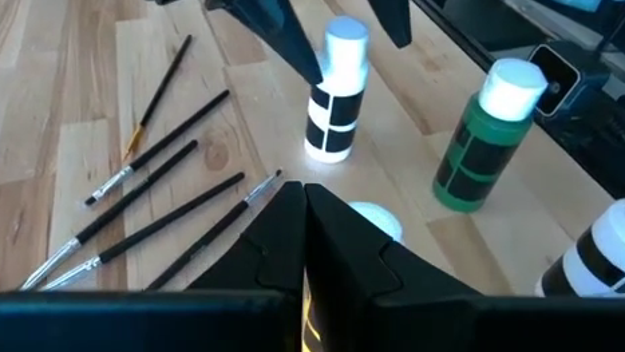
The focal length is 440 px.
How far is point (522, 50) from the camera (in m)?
1.821
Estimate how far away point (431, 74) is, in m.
0.379
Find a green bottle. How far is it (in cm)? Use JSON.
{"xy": [497, 118], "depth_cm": 22.7}
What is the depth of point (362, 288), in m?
0.061
